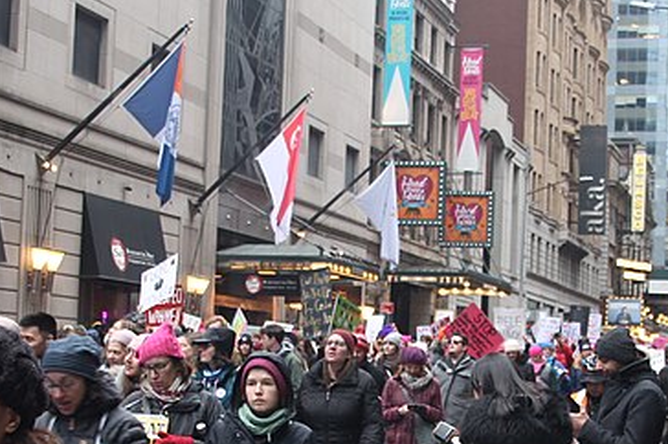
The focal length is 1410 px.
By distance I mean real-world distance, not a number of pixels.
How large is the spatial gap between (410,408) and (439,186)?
33.5 m

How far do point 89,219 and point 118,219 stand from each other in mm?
1160

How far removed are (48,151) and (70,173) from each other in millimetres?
1099

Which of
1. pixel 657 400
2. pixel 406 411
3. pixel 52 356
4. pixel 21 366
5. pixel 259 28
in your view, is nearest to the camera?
pixel 21 366

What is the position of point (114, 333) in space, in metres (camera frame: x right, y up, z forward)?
(-1.88, -0.96, 12.19)

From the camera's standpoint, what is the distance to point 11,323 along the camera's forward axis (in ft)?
21.8

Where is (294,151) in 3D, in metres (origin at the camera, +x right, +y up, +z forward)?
(-0.84, 1.51, 30.47)

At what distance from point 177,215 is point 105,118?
4026mm

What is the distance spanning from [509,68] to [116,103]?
170 feet

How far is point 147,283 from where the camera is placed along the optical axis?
61.6 ft

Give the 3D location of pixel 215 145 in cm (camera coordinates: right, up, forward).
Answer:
(-296, 190, 3580)

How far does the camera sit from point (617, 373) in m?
7.81

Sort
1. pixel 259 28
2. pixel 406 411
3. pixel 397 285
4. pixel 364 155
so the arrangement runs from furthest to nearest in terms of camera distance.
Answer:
pixel 397 285, pixel 364 155, pixel 259 28, pixel 406 411

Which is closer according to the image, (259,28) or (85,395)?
(85,395)

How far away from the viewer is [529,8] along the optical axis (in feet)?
260

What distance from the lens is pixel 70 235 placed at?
94.1 feet

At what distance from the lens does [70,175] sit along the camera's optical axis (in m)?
28.9

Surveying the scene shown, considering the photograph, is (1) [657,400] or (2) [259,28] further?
(2) [259,28]

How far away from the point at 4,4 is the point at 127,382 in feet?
60.6

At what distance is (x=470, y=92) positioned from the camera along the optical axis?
199ft

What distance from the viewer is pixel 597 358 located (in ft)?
26.1

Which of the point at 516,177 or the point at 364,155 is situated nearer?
the point at 364,155

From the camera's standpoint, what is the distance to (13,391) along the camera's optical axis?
12.9ft
